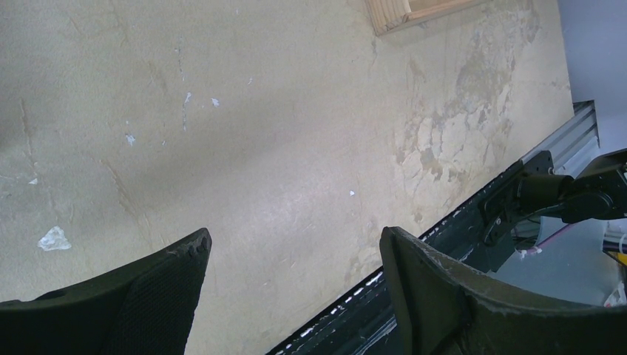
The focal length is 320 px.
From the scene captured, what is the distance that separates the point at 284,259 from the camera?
30.6 centimetres

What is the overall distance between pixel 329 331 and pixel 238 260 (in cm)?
13.0

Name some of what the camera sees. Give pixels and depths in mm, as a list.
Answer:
- bare table (293, 236): 310 mm

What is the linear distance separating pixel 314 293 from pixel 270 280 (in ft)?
0.17

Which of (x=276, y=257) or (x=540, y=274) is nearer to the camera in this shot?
(x=276, y=257)

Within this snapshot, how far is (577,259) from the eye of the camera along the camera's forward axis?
61.4 cm

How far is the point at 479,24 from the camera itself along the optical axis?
440 mm

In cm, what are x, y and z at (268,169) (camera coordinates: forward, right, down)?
(29.3, -4.6, -1.0)

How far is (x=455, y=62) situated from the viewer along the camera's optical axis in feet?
1.37

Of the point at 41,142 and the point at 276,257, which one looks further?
the point at 276,257

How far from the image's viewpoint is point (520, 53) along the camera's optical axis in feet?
1.62

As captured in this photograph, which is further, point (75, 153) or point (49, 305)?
point (75, 153)

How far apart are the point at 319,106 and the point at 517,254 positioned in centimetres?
41.4

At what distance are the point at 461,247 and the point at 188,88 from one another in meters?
0.39

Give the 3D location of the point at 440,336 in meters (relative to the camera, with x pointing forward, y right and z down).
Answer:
(0.091, 0.035, 0.045)

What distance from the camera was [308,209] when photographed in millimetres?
317

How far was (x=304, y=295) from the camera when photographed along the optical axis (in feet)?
1.05

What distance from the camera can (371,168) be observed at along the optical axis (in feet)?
1.16
